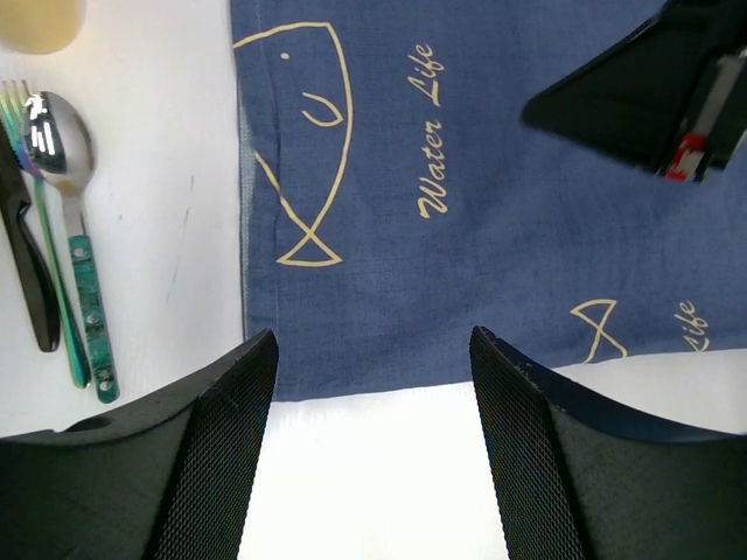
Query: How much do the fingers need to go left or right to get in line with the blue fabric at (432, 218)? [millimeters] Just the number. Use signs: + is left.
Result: -48
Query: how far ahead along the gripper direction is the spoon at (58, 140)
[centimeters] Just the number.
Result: 18.7
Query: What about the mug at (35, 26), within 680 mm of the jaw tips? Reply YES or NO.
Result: YES
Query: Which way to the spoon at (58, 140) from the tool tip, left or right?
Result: left
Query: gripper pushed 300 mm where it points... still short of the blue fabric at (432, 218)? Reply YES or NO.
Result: NO
